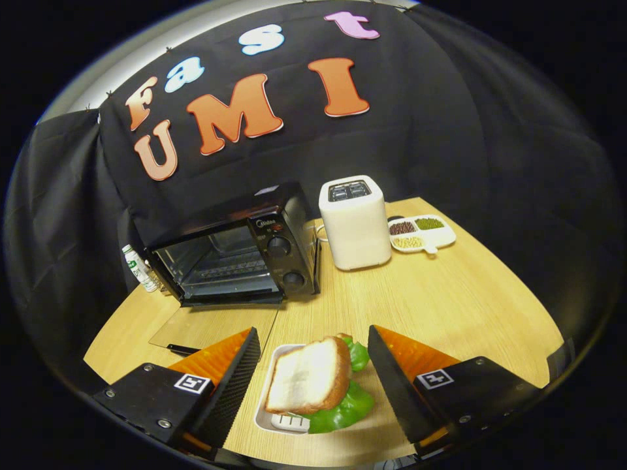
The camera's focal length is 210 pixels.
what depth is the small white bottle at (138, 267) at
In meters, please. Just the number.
0.509
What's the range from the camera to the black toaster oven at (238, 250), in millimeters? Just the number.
535
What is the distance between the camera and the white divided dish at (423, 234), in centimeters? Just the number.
43.0
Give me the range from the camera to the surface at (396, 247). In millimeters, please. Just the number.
417
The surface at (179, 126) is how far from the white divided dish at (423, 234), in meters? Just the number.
0.983
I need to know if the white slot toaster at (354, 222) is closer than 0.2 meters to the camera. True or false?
False.
